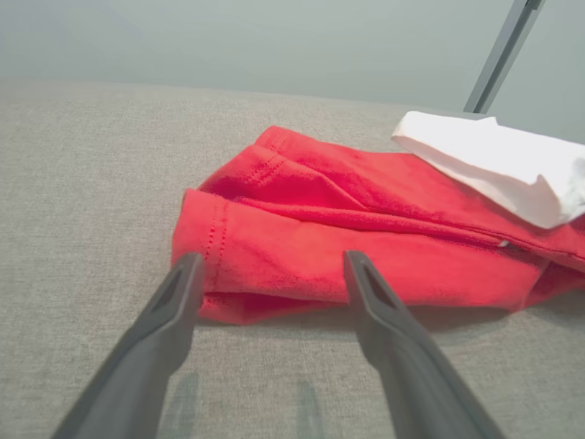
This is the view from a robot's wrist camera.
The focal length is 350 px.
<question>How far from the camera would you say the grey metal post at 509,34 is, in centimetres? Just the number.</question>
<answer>69.7</answer>
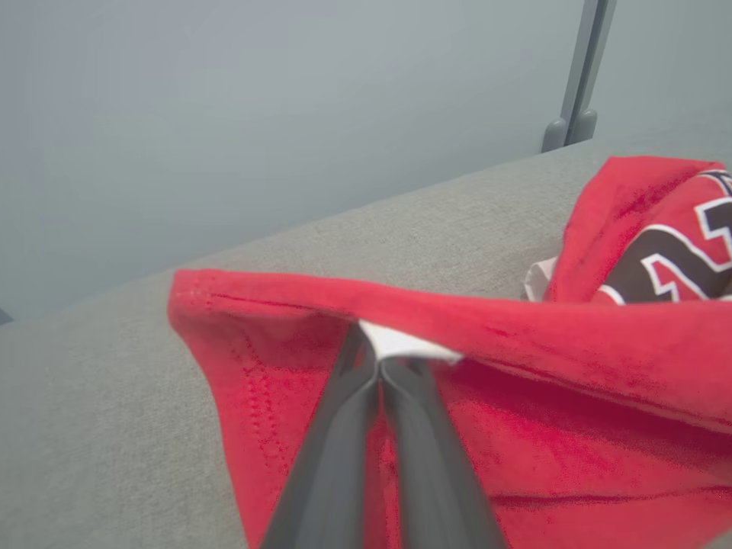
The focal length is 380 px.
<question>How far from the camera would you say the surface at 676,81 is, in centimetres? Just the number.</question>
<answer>64.7</answer>
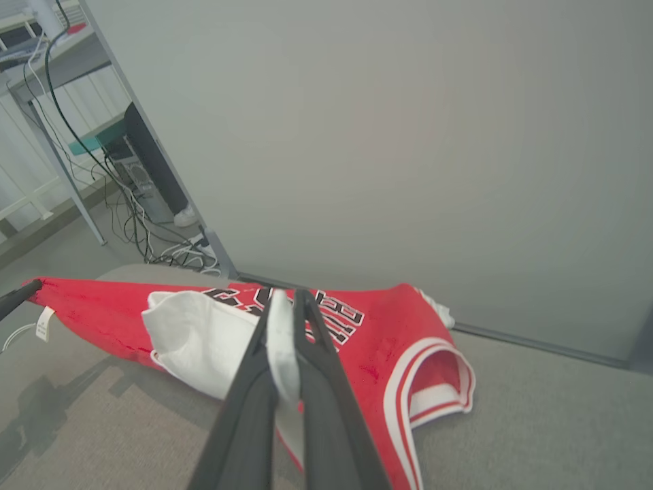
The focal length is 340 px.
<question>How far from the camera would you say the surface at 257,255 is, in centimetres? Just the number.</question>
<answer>88.1</answer>
